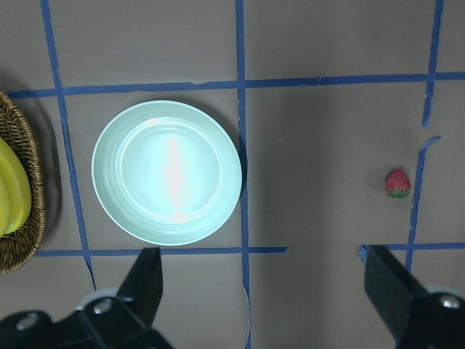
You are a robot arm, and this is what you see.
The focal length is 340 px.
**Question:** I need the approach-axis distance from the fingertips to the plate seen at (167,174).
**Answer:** 12.1 inches

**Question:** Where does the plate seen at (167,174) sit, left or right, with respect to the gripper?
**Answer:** Left

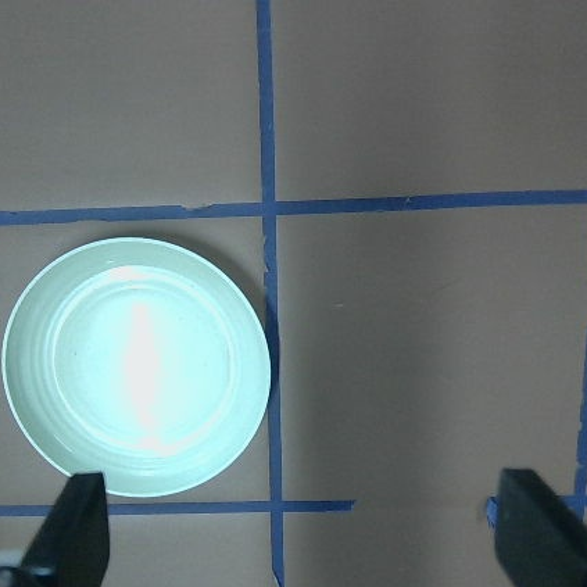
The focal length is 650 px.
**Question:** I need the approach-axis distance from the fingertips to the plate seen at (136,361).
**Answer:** 13.0 inches

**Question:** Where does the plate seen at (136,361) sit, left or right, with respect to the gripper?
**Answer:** Left

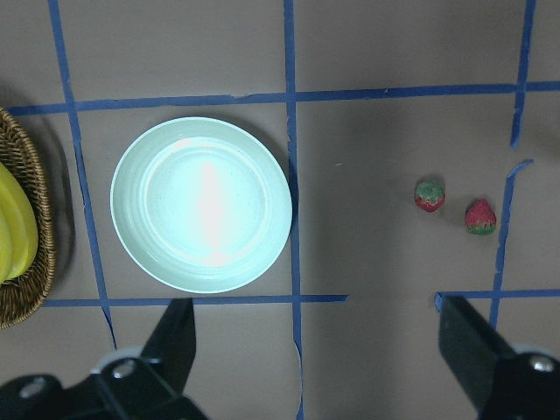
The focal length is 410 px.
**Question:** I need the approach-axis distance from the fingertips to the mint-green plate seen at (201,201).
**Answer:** 12.0 inches

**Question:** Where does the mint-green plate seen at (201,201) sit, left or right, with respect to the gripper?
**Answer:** Left

